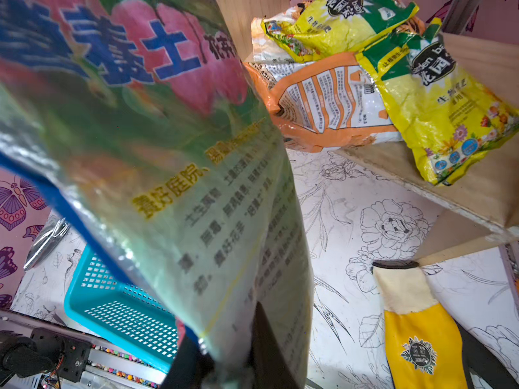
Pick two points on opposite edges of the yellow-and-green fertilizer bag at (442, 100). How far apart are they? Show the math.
Real size: about 14.0 cm
Edge pixels: (391, 33), (484, 156)
Size in the image = sqrt((484 - 391)^2 + (156 - 33)^2) = 154 px
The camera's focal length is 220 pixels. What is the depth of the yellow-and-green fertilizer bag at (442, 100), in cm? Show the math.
Depth = focal length * real size / size in the image = 220 * 14.0 / 154 = 20.0 cm
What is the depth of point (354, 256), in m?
0.405
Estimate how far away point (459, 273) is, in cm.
34.9
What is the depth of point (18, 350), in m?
0.419
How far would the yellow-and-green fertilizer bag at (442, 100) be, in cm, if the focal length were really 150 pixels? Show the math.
Depth = focal length * real size / size in the image = 150 * 14.0 / 154 = 13.6 cm
